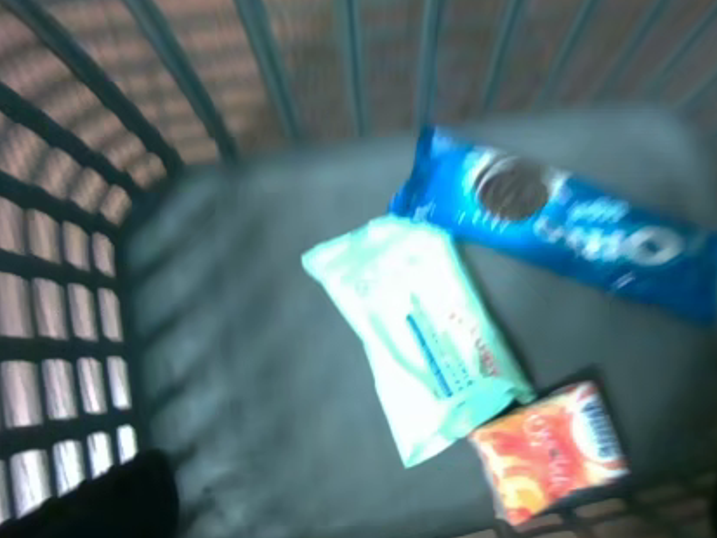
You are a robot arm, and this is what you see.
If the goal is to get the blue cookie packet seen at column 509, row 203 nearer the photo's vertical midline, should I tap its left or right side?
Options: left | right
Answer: right
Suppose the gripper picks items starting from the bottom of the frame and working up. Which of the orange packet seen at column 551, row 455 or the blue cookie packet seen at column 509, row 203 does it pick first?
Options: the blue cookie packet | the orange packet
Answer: the orange packet
